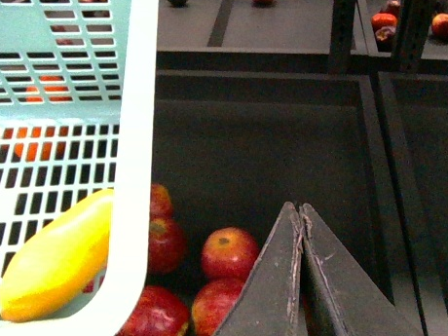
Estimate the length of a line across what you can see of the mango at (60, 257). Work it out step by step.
Physical size ≈ 5.6 cm
Opposite edges: (39, 232), (85, 287)
Size in pixels = √((85 − 39)² + (287 − 232)²) = 72 px
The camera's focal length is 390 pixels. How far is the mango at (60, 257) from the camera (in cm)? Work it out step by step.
Distance from the camera = focal length × physical size ÷ size in pixels = 390 × 5.6 ÷ 72 = 30.3 cm
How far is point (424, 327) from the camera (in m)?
0.43
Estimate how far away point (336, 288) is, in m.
0.07
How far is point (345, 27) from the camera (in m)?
0.80
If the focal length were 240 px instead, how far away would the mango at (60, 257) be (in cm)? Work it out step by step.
Distance from the camera = focal length × physical size ÷ size in pixels = 240 × 5.6 ÷ 72 = 18.7 cm
